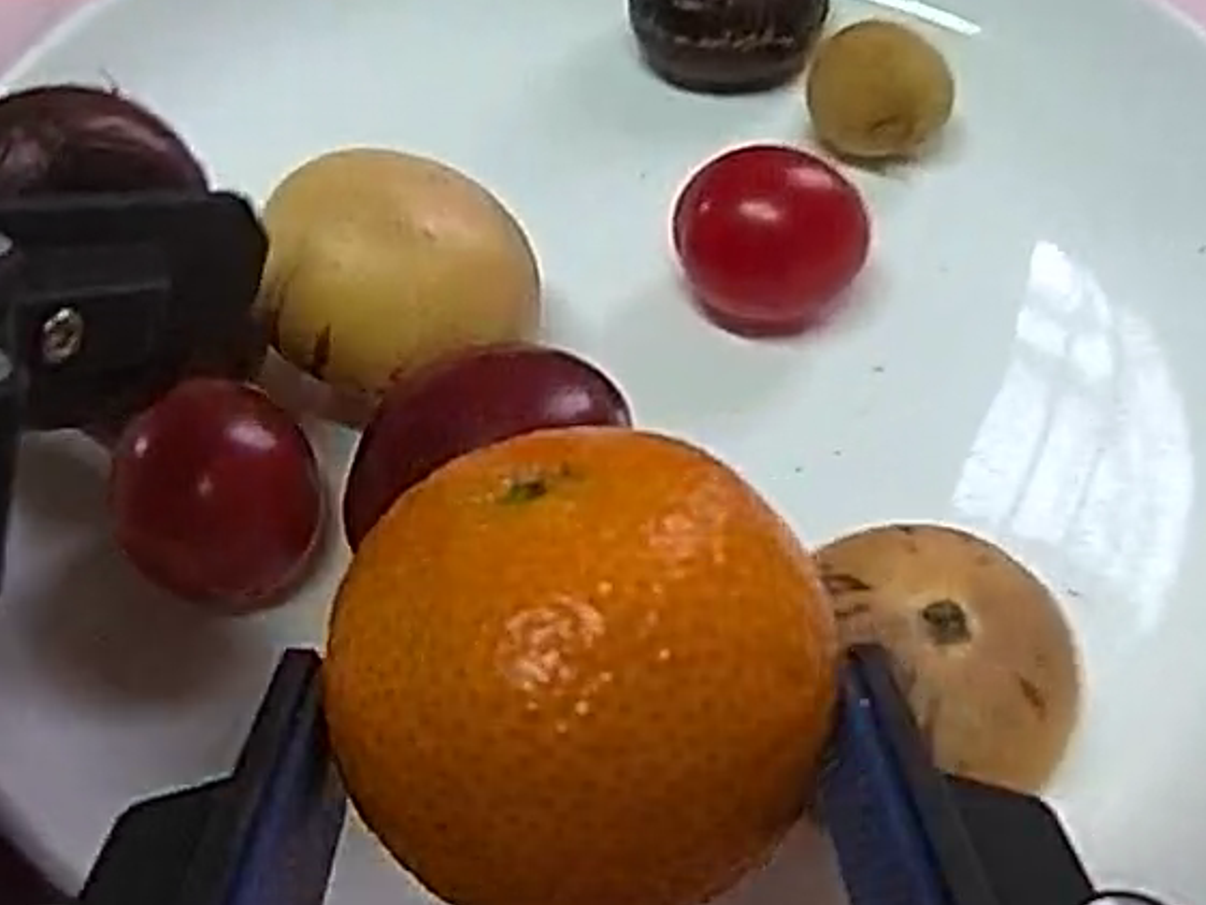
How far is the mandarin @ (581, 648) from where the picture was taken? Roughly is fine. Say it as you would aloud.
ten centimetres
Give your best guess for how wide the red tomato @ (772, 231) is. Roughly is fine. Say it as you would aloud.
three centimetres
